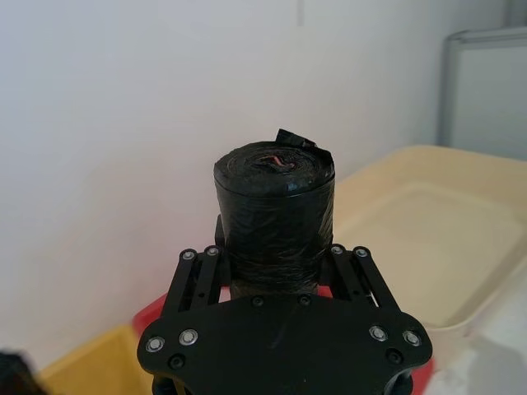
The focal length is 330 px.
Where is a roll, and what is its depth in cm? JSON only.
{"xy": [274, 206], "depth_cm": 13.4}
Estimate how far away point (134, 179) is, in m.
0.372
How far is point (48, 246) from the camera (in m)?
0.327
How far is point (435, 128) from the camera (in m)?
0.848
